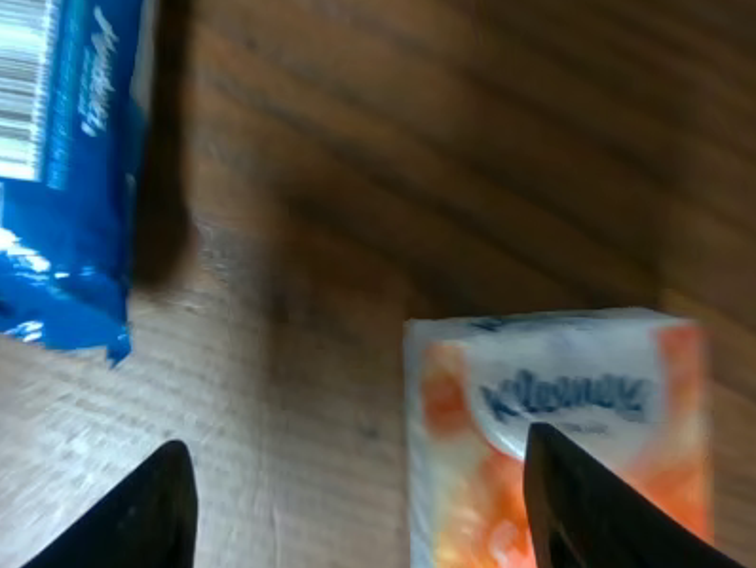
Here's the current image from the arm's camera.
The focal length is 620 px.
Question: To find the orange-and-white Kleenex tissue pack in a copy of this photo flipped top-to-bottom, should you look on the right or left?
Answer: right

Question: Which side edge of the image is the orange-and-white Kleenex tissue pack not close to, right or left?
Answer: left

